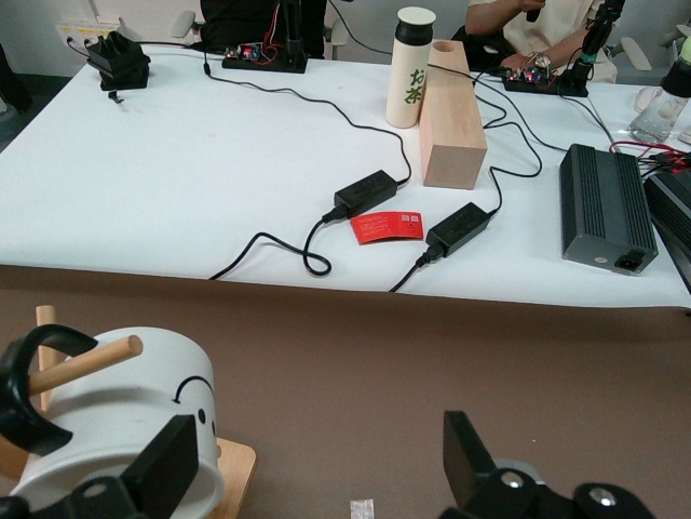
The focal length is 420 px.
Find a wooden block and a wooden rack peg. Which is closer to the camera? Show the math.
Wooden block: at (450, 123), depth ≈ 73.9 cm
Wooden rack peg: at (85, 370), depth ≈ 18.0 cm
Comparison: 18.0 < 73.9
Closer: wooden rack peg
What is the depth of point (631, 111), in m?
0.974
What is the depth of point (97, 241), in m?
0.651
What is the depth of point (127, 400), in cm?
20.4
